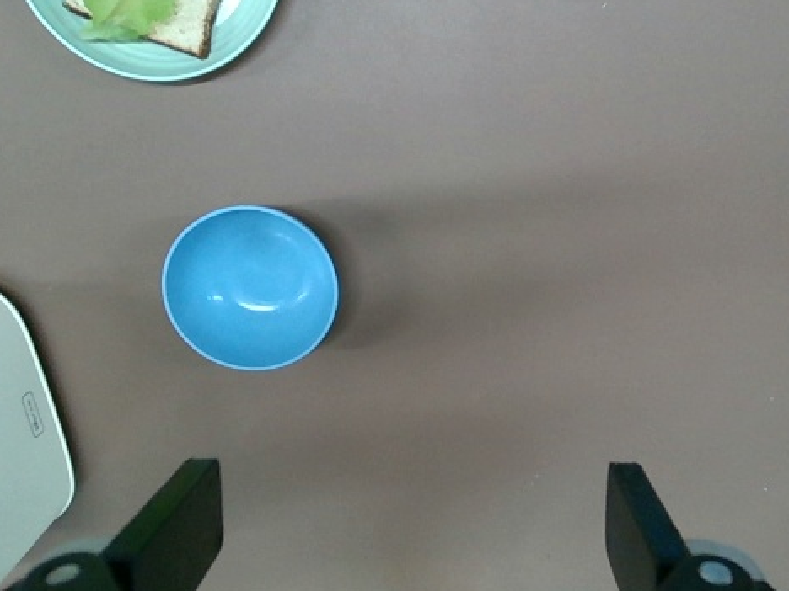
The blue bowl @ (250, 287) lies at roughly fifty-four centimetres from the camera.
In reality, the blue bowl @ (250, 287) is thirteen centimetres wide.
